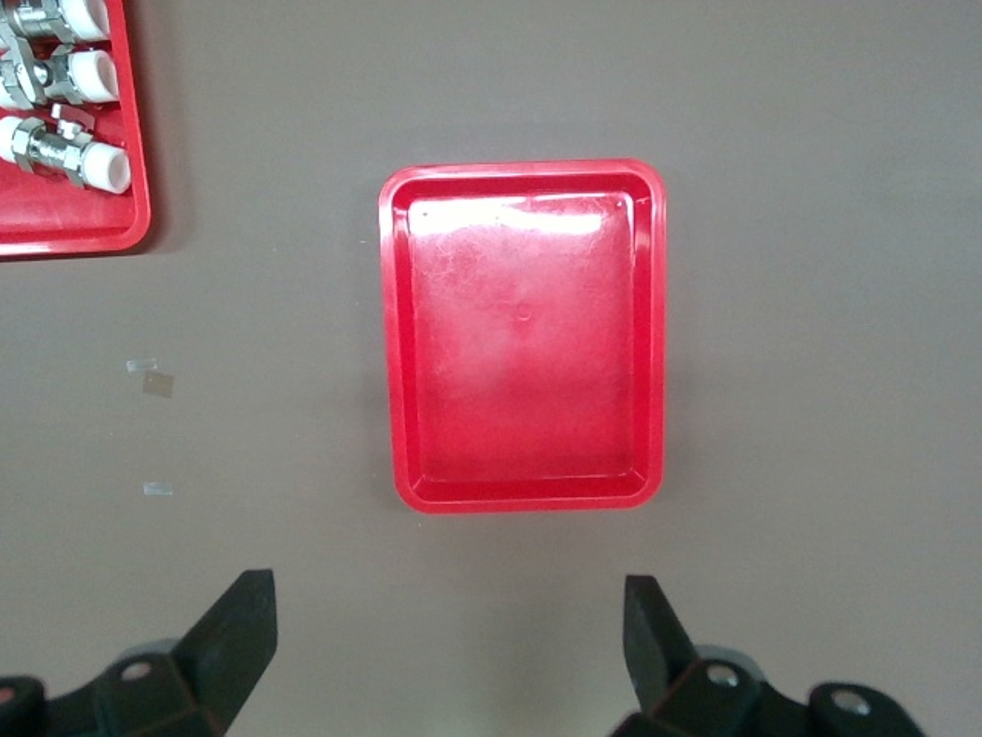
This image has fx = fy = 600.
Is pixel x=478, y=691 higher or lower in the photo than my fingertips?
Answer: lower
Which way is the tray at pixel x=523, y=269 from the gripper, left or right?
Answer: right
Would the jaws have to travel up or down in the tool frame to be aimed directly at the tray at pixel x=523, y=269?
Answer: up
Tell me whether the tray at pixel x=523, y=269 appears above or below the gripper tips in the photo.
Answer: above
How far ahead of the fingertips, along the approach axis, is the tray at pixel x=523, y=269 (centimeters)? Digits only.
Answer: 43.1
